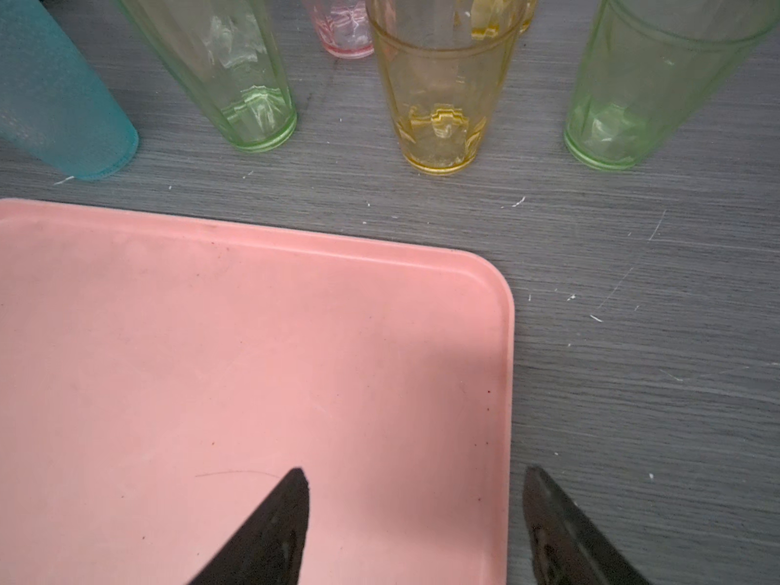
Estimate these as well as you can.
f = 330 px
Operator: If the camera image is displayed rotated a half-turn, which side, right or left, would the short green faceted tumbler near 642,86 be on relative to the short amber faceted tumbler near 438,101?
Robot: Left
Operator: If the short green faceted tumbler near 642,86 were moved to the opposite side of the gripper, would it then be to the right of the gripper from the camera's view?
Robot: No
